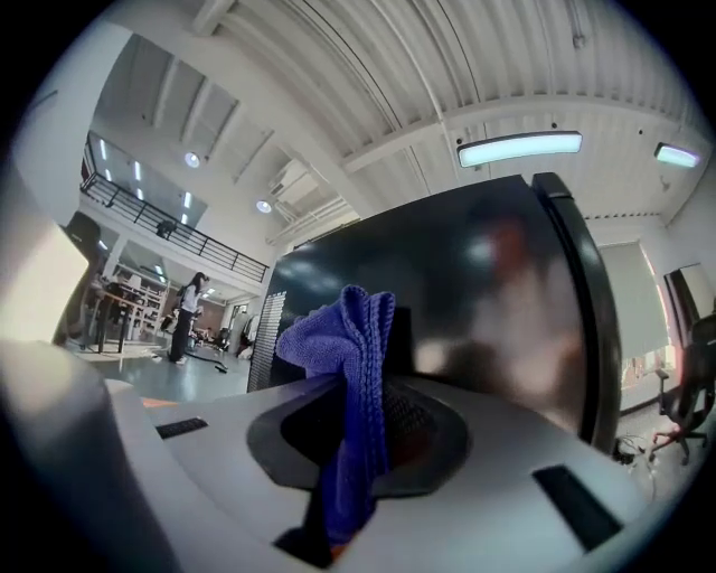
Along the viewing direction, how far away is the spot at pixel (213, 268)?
about 4640 millimeters
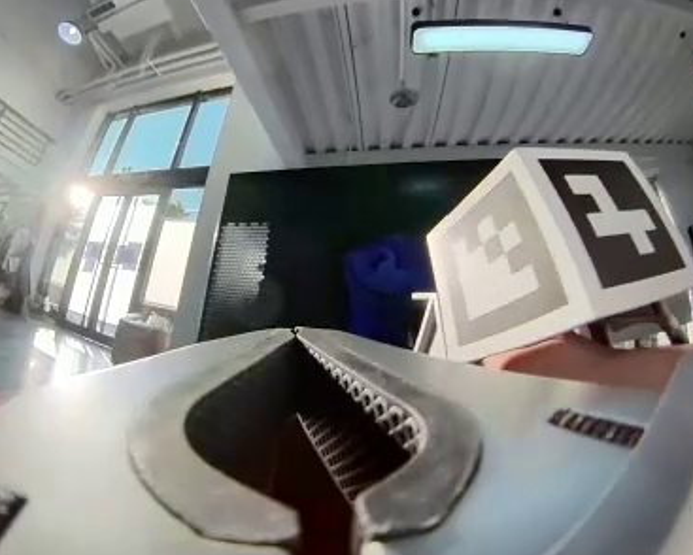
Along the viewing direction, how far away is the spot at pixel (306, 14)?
about 1331 millimeters
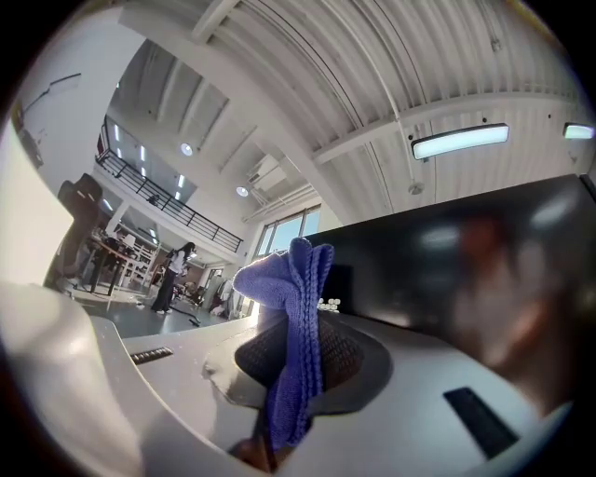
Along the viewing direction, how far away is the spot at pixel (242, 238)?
about 6890 millimeters
